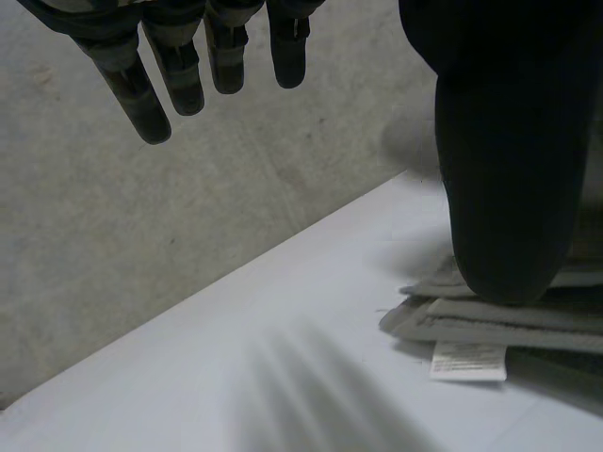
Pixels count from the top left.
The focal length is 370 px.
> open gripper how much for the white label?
About 2.2 cm
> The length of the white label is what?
About 4.3 cm
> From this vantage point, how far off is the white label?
About 21.2 cm
